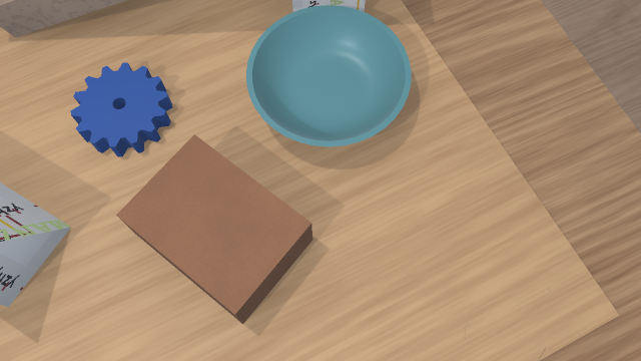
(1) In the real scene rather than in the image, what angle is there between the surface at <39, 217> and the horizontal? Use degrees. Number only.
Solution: 61
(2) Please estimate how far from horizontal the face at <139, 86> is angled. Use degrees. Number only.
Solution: 0
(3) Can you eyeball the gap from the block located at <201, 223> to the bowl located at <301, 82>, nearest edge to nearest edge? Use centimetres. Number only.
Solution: 3
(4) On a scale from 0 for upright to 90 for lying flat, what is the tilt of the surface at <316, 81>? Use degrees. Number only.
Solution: 90
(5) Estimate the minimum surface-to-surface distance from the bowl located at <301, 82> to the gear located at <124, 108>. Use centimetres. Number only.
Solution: 4
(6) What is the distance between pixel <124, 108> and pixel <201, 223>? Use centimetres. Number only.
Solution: 8
